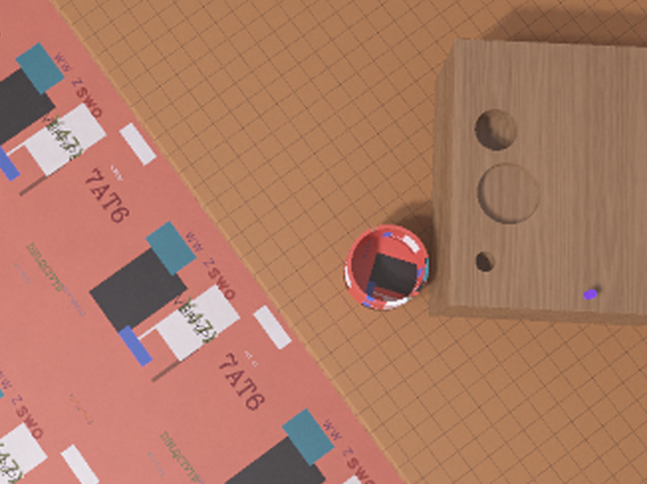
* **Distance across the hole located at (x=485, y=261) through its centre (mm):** 12
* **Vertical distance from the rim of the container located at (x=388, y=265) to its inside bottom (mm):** 28
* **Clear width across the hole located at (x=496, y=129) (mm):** 26
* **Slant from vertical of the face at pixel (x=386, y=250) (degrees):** 89
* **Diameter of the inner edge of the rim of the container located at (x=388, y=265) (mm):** 47
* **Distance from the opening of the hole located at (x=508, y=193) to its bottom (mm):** 6
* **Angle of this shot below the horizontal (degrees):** 79
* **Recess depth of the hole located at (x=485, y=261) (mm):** 13
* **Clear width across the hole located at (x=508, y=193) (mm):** 38
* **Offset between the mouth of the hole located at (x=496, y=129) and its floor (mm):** 17
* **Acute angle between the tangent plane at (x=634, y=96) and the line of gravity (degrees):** 90
